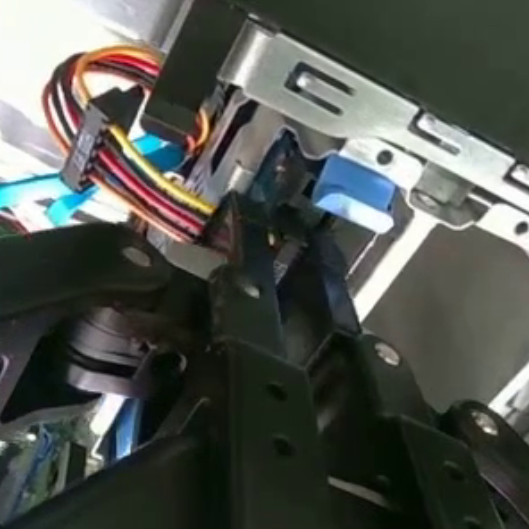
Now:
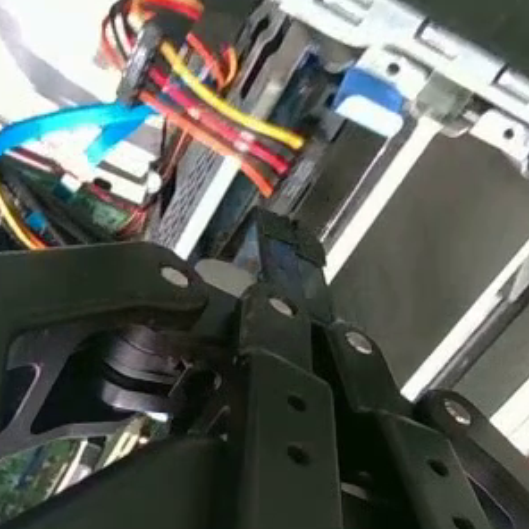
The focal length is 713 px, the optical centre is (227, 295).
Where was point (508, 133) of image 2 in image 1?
[521, 226]
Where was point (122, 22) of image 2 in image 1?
[65, 95]
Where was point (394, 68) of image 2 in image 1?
[385, 156]
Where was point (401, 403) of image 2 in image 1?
on the gripper
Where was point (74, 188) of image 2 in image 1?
hidden
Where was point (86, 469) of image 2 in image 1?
out of view
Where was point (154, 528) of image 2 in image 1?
on the gripper
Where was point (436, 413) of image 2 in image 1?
on the gripper
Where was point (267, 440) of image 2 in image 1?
on the gripper
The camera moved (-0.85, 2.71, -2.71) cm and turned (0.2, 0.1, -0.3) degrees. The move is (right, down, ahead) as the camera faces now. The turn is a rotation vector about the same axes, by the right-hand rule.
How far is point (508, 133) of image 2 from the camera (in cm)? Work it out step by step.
Match in image 1: (521, 226)
Lens distortion: small
Corrected for the turn = (521, 226) rotated by (-0.2, -0.1, 0.3) degrees = (520, 230)
Parallax in y = 230 - 133 = 97 px
Pixels from centre = 230 - 295 = -65 px
Depth = (focal length * move down - pixels from centre * move ahead) / parallax = (713 * 2.71 - (-65) * (-2.71)) / 97 = (1932.23 - 176.15) / 97 = 1756.08 / 97 = 18.1 cm
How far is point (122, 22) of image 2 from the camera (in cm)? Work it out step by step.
Match in image 1: (65, 95)
Lens distortion: small
Corrected for the turn = (65, 95) rotated by (-0.2, -0.1, 0.3) degrees = (65, 97)
Parallax in y = 97 - 22 = 75 px
Pixels from centre = 97 - 295 = -198 px
Depth = (focal length * move down - pixels from centre * move ahead) / parallax = (713 * 2.71 - (-198) * (-2.71)) / 75 = (1932.23 - 536.58) / 75 = 1395.65 / 75 = 18.6 cm
